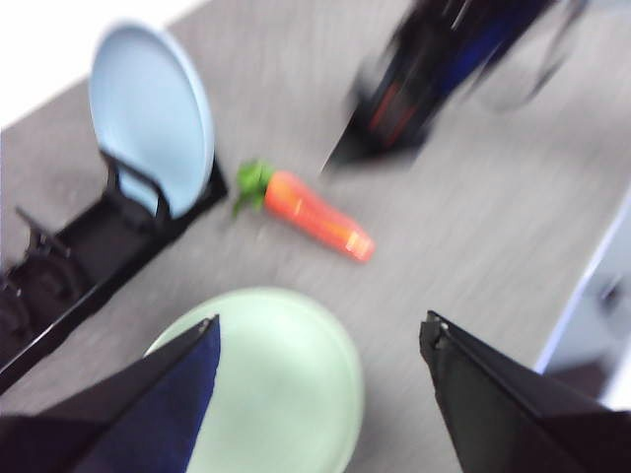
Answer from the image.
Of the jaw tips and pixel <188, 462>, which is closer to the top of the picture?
the jaw tips

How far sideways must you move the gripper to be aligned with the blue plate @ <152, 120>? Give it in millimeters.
188 mm left

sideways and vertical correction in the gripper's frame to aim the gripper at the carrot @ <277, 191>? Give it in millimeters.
49 mm left, 52 mm down

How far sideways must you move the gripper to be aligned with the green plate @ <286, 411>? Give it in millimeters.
31 mm left

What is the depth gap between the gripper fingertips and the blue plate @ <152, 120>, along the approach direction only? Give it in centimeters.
39.4 cm

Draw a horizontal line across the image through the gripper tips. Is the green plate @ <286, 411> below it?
yes

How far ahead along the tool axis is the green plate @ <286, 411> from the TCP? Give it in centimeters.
19.2 cm

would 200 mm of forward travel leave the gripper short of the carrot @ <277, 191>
yes

